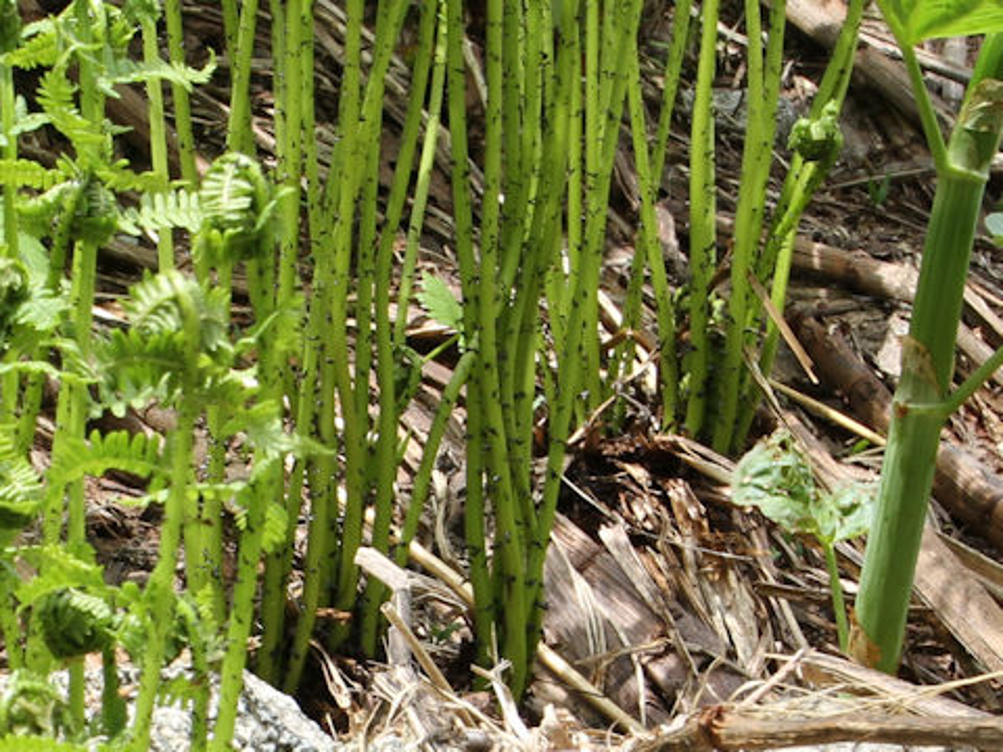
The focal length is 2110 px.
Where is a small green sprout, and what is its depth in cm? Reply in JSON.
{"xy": [803, 504], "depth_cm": 107.8}
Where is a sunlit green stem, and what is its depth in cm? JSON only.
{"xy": [157, 134], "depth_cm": 95.1}
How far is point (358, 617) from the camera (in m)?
1.050
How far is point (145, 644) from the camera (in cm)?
73.3
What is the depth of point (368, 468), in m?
1.042
